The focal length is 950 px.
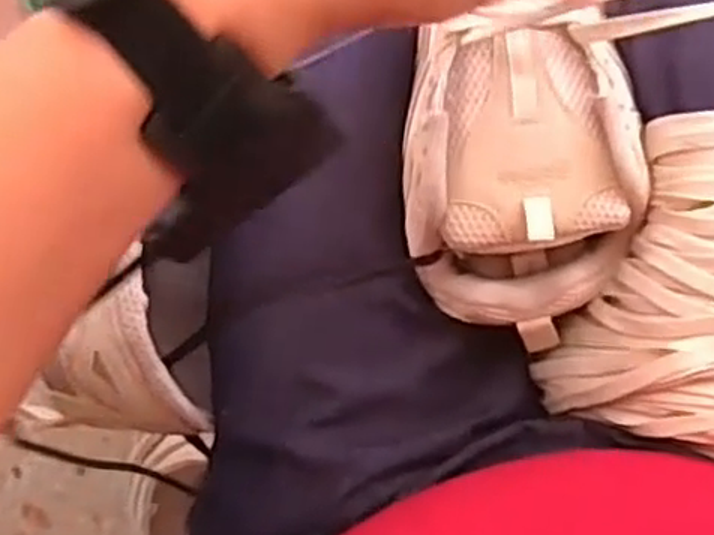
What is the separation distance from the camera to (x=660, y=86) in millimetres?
396

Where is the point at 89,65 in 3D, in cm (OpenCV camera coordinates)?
(-6.2, -4.8, 24.6)

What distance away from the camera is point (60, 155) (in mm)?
250

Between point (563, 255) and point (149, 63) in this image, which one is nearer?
point (149, 63)

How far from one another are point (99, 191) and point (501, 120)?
0.186 meters

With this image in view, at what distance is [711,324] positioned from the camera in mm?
363

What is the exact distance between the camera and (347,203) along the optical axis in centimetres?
41.4

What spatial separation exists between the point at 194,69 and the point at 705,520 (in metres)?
0.229

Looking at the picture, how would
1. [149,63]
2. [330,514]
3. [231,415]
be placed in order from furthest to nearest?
[231,415], [330,514], [149,63]

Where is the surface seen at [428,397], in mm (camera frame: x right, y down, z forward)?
(33, 60, 439)

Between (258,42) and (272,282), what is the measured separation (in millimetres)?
184

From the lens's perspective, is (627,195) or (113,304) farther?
(113,304)

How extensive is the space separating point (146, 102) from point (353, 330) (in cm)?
18.8

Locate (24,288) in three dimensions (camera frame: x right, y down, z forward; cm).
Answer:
(-7.9, 0.5, 25.6)

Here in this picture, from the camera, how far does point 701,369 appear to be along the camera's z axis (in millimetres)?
364

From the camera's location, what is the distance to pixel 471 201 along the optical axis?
0.391 meters

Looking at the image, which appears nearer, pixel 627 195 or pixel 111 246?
pixel 111 246

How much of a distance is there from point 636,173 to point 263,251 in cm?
16.7

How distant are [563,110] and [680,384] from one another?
0.124m

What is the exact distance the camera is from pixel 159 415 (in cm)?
45.7

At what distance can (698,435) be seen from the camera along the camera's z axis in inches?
14.56

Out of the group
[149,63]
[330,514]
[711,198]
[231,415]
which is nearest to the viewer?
[149,63]

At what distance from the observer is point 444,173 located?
39.2 centimetres
